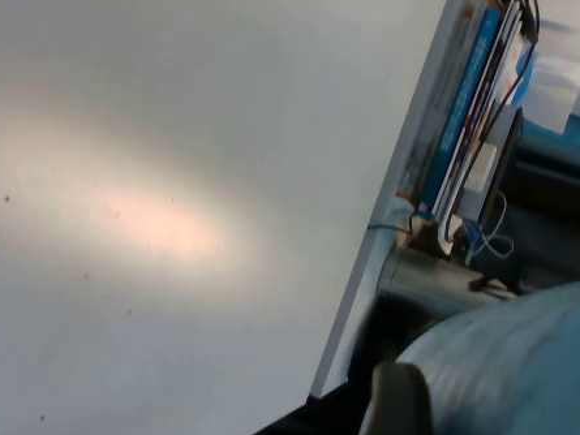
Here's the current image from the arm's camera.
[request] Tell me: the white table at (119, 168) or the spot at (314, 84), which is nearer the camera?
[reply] the white table at (119, 168)
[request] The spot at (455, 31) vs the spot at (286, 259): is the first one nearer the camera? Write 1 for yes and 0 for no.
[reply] 0
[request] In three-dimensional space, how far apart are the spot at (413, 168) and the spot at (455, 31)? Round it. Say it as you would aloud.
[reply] twelve centimetres
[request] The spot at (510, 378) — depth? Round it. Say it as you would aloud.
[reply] eleven centimetres
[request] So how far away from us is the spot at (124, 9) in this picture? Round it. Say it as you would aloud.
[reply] twenty-nine centimetres
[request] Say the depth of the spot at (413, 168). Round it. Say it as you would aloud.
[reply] sixty-five centimetres
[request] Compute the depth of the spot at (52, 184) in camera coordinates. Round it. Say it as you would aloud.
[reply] twenty-eight centimetres
